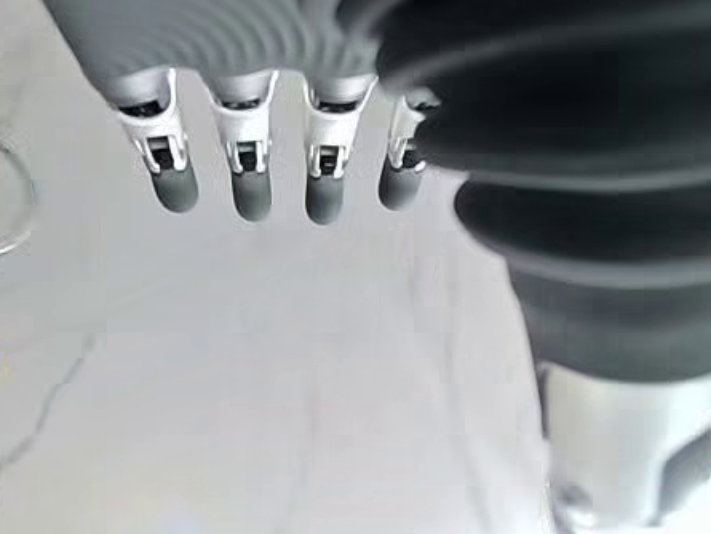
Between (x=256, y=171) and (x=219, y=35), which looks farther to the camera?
(x=256, y=171)

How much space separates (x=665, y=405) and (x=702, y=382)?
13 millimetres

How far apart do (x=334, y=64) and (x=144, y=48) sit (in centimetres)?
3.9

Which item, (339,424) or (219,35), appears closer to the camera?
(219,35)

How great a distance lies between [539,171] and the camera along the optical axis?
2.91 inches

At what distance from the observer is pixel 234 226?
1109mm

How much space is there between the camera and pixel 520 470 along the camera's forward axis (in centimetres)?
114.4

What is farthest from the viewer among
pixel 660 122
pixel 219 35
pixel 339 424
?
pixel 339 424

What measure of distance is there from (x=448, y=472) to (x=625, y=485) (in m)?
0.93

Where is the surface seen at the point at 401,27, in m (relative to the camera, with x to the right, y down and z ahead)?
(0.007, -0.036, 0.082)

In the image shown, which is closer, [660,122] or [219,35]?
[660,122]

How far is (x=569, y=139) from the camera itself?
0.07 meters

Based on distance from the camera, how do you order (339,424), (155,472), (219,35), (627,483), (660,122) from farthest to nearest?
(339,424)
(155,472)
(627,483)
(219,35)
(660,122)

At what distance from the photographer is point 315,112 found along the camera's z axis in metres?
0.14

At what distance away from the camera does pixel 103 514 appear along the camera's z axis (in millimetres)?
701

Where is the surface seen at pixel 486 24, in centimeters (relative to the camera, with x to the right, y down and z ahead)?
(1.6, -2.9, 6.7)

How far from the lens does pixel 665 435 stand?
0.17 metres

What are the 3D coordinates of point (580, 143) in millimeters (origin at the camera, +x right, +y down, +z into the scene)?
(27, -15, 65)

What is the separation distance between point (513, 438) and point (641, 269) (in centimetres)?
120.6

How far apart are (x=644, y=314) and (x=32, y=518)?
32.87 inches

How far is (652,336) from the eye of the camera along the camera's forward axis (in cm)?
13.5

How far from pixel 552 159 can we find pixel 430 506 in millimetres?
1048

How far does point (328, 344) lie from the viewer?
1063 mm
